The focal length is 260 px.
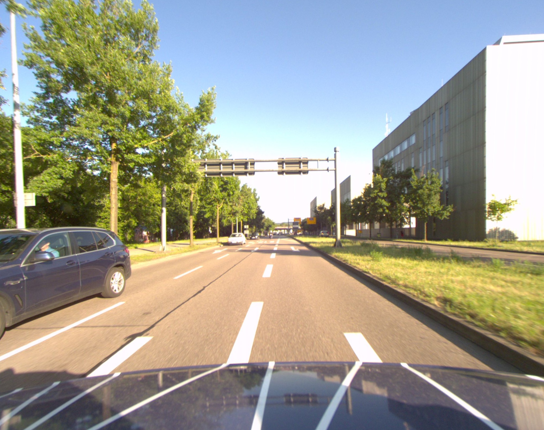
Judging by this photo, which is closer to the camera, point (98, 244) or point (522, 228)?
point (98, 244)

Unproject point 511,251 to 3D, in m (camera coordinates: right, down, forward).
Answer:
(17.51, 2.71, 18.72)

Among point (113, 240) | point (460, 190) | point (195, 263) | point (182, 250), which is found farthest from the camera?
point (460, 190)

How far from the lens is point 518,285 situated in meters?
6.41

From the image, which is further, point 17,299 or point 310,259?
point 310,259

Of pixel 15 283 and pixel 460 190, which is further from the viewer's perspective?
pixel 460 190

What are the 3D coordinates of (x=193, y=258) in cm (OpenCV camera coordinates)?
(-503, 280, 1616)

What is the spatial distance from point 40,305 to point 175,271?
6.84 metres

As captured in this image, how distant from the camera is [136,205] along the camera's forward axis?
33.5 metres

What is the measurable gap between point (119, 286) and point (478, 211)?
39.7 m

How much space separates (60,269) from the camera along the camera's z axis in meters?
4.81

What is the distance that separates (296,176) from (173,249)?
12.0 m

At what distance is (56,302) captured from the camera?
14.9 feet

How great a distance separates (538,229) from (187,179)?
40000mm

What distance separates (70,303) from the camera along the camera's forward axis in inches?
192

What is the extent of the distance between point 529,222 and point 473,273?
1309 inches

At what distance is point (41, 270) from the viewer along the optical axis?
4278 mm

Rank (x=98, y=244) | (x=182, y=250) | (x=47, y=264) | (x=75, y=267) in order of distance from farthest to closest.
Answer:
(x=182, y=250), (x=98, y=244), (x=75, y=267), (x=47, y=264)

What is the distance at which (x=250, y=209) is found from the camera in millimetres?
52456

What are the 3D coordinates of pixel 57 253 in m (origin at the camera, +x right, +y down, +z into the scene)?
(-4.49, 0.80, 5.31)

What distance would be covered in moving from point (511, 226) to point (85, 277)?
4123 centimetres

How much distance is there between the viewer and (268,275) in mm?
9586

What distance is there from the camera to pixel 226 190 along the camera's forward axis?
33.4 meters
